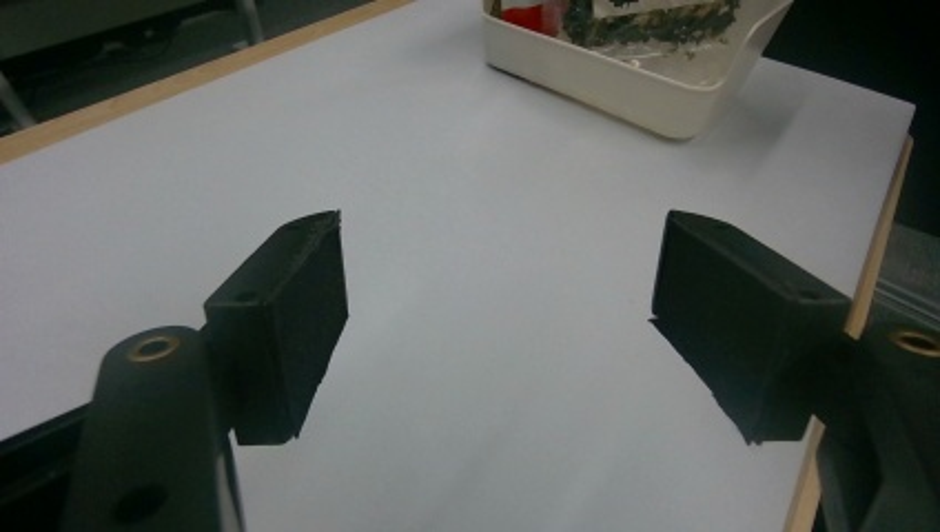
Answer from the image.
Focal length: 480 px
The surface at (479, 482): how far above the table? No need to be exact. around 0 cm
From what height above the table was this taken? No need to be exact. around 22 cm
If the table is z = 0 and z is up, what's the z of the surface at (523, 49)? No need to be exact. around 3 cm
